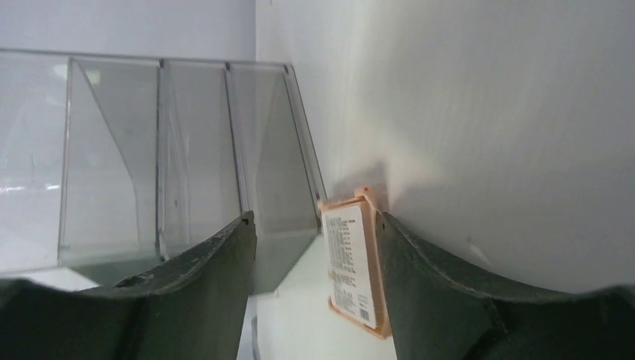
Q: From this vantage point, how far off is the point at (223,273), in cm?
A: Close to 10 cm.
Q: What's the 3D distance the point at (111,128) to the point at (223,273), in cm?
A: 18 cm
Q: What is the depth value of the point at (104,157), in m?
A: I'd say 0.21 m.
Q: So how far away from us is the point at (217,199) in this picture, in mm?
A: I'd estimate 211 mm.
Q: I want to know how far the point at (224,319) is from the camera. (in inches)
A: Looks like 4 in.
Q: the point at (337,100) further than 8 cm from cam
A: yes
